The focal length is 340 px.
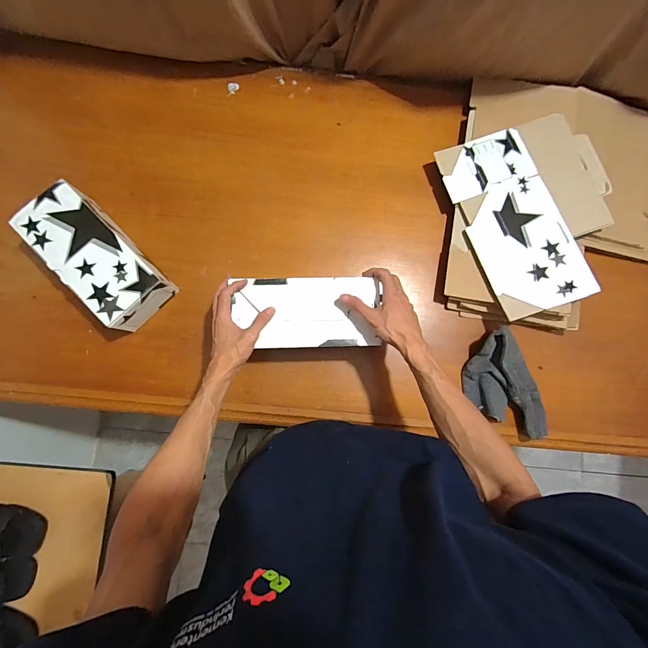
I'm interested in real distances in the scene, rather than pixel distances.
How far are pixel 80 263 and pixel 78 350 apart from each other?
0.580ft

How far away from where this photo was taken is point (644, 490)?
1287mm

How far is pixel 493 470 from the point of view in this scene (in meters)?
0.402

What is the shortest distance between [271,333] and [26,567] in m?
0.616

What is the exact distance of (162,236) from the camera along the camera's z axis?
69.0 cm

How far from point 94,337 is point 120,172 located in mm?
336

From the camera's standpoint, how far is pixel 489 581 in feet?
0.646

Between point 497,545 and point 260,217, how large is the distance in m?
0.642

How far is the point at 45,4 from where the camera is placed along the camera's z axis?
58.5 centimetres

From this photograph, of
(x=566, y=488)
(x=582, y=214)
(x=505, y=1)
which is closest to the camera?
(x=505, y=1)

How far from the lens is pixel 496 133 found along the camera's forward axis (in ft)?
2.231

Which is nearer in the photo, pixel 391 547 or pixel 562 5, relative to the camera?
pixel 391 547

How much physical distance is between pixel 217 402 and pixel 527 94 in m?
0.835

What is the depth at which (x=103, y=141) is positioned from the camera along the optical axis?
0.695 metres

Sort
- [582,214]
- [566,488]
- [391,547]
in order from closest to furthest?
[391,547], [582,214], [566,488]

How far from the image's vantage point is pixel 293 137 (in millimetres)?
712

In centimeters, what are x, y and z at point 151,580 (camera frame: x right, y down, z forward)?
(-14.2, 21.0, 27.8)

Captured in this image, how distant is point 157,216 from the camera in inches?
27.12

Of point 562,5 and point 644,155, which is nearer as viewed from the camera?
point 562,5

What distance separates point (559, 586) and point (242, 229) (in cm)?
67.9

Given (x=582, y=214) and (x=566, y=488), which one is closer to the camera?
(x=582, y=214)

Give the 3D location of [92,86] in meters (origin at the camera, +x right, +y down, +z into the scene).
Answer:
(-0.485, -0.498, 0.708)

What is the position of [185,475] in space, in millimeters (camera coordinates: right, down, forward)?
(-162, 177, 396)
